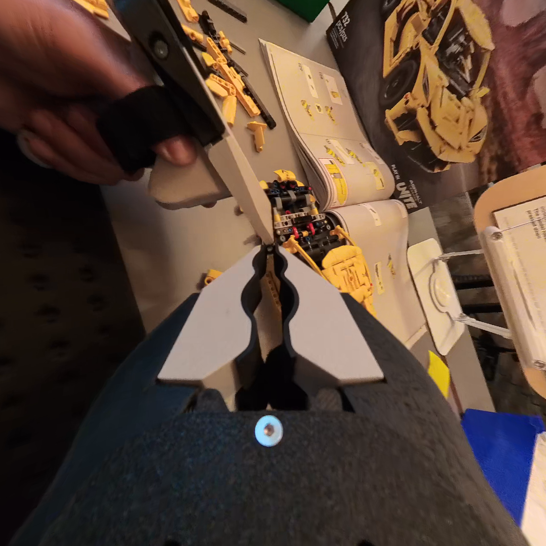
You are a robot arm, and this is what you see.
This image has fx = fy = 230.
> Please tell me the depth of the open instruction booklet at column 331, row 124 as seen from the camera.
Approx. 38.7 cm
> Please tell me the depth of point column 499, row 471 as seen from the camera.
Approx. 33.0 cm
> Please tell me the depth of point column 256, row 100 as seen from the camera.
Approx. 29.7 cm
> Please tell me the depth of point column 523, row 436 as seen from the camera.
Approx. 36.6 cm
> Please tell me the depth of point column 385, row 174 as seen from the camera.
Approx. 40.0 cm
